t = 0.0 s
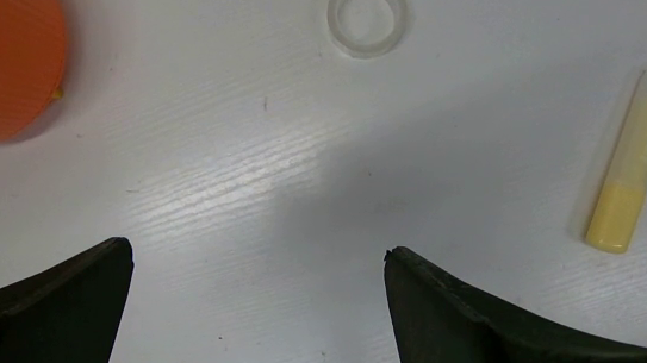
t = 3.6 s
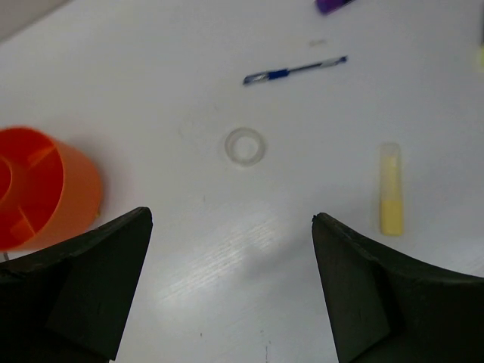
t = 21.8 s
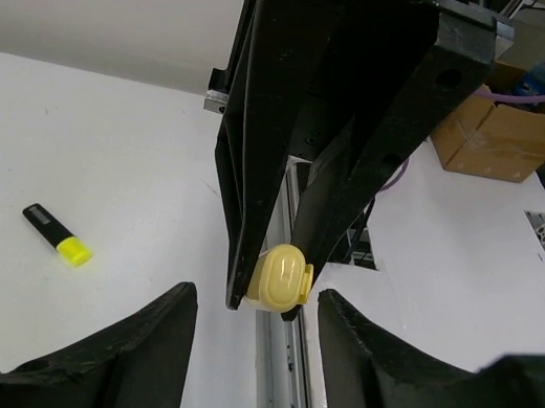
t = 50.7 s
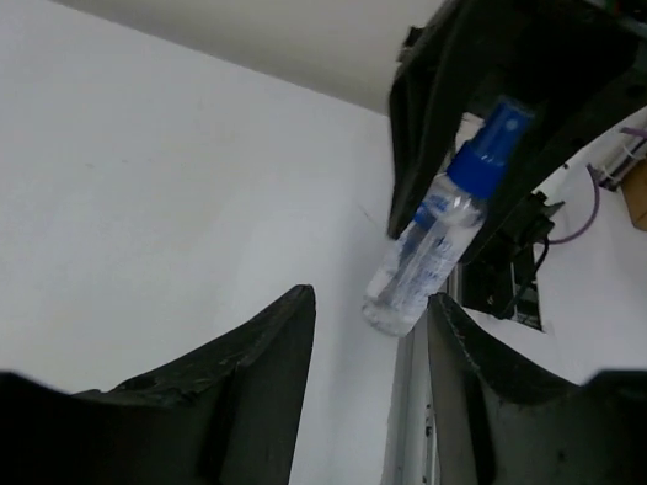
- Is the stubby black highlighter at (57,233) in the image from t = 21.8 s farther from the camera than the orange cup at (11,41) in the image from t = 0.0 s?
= yes
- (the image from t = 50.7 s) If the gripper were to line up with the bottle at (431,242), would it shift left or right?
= right
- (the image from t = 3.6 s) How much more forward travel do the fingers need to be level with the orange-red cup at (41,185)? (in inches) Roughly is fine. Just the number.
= 6
